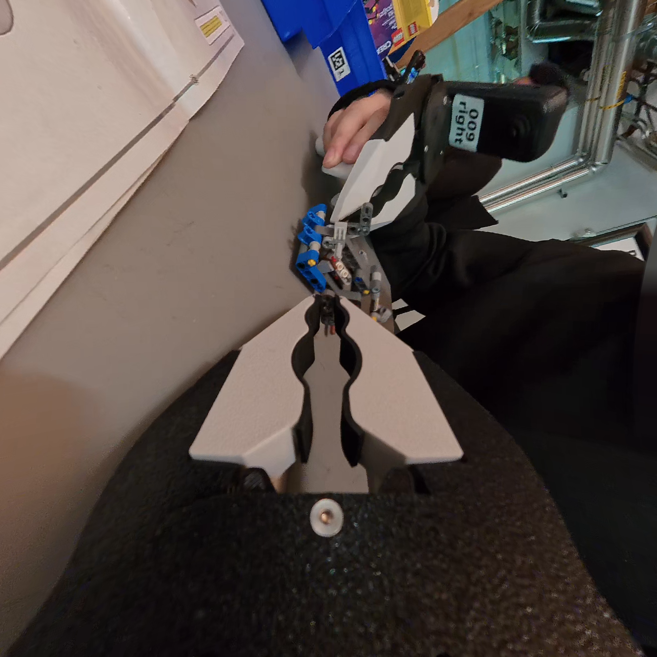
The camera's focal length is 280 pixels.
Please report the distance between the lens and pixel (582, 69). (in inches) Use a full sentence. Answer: Seen from the camera, pixel (582, 69) lies at a depth of 124.7 in.
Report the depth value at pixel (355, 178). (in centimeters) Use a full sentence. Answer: Looking through the camera, pixel (355, 178) is about 18.9 cm away.
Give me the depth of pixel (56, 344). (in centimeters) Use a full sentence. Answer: Seen from the camera, pixel (56, 344) lies at a depth of 7.1 cm.
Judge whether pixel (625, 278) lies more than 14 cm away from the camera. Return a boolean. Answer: true
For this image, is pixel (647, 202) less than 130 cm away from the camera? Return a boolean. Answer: false
